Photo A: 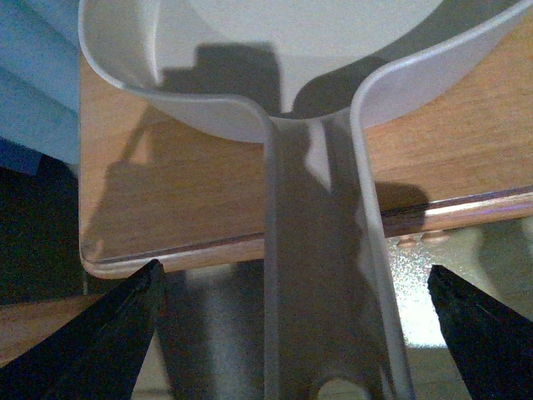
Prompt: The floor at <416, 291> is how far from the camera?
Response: 24.2 inches

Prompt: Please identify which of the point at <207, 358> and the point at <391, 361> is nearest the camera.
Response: The point at <391, 361>

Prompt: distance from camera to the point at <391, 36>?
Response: 6.6 inches

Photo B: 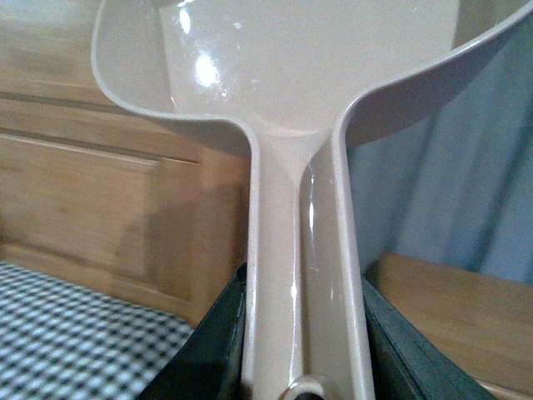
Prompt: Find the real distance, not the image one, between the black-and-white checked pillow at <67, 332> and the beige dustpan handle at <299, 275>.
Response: 17.4 inches

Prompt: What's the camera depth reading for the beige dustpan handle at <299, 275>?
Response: 3.8 inches

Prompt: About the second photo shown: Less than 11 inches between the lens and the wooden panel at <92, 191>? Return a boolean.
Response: False

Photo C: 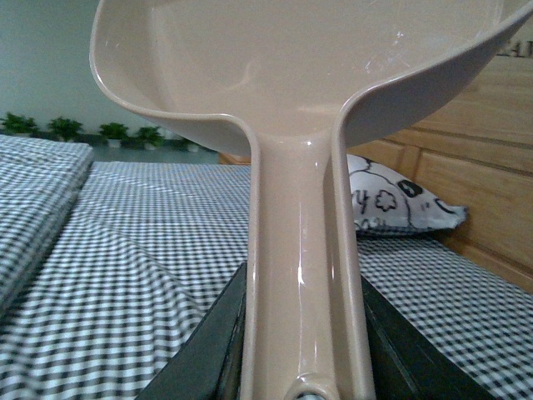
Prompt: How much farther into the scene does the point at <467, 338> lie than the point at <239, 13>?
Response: 14.0 inches

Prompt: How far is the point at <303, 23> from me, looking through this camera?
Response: 7.3 inches

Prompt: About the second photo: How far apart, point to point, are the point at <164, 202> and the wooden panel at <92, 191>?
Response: 5.1 inches

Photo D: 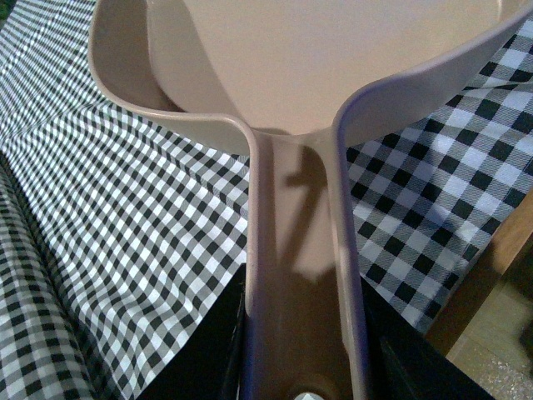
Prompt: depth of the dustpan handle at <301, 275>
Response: 3.6 inches

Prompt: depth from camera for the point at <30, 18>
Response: 33.6 inches

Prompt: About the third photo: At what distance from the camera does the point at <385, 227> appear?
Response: 34.0 inches

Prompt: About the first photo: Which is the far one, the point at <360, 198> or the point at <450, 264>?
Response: The point at <450, 264>

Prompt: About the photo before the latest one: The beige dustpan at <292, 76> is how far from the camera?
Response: 7.1 inches

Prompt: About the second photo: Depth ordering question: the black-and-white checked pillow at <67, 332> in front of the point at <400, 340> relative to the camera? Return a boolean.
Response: False

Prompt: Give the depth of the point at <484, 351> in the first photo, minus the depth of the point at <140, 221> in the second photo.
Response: -16.7 inches

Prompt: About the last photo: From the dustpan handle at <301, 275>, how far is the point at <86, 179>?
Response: 16.8 inches

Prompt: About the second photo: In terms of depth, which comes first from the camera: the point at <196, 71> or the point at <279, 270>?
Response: The point at <279, 270>

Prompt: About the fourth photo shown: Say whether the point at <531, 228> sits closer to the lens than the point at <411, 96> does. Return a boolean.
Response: False

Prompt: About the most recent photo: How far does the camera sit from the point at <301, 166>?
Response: 4.2 inches

